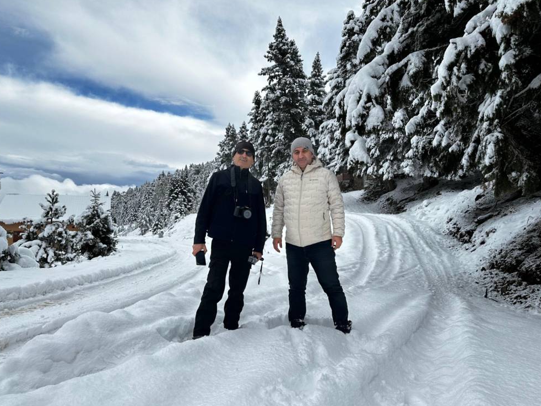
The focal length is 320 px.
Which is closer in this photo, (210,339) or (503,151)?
(210,339)

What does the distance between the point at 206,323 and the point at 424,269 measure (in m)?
7.05

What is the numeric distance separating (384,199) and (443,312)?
860 inches

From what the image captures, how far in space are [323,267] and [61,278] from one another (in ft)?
22.0

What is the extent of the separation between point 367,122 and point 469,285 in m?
4.80

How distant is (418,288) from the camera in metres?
6.57

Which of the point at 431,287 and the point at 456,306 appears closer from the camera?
the point at 456,306

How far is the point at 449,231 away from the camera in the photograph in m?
13.8

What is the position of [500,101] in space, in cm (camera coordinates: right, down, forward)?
(350, -155, 488)

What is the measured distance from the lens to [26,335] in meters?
4.16

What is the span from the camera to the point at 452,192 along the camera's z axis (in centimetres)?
1893

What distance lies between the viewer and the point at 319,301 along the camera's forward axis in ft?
16.4

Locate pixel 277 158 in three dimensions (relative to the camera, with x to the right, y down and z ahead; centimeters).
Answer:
(57, -374, 2710)

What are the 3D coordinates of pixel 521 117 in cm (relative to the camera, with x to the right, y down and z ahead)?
(433, -147, 552)

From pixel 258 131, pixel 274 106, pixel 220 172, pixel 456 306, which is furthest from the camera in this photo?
pixel 258 131

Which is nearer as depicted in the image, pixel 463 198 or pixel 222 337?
pixel 222 337

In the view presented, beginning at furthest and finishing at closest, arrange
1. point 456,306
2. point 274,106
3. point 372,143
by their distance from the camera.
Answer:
1. point 274,106
2. point 372,143
3. point 456,306

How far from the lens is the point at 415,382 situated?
2855 mm

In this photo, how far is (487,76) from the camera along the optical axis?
441 centimetres

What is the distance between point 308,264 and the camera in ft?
13.0

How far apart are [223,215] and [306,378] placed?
182cm

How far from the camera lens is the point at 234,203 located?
3673 mm

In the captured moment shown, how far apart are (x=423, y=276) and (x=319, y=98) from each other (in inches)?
1053
